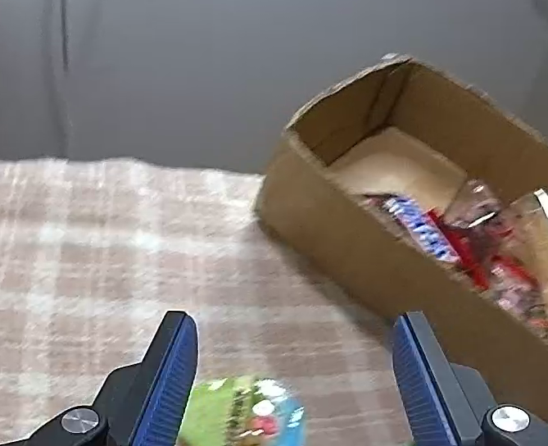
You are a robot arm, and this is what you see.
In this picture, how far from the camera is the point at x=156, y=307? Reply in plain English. Depth: 22.2 cm.
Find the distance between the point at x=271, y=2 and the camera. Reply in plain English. Roughly 60.8 cm.
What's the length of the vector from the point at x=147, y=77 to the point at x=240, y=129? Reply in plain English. About 16.6 cm.
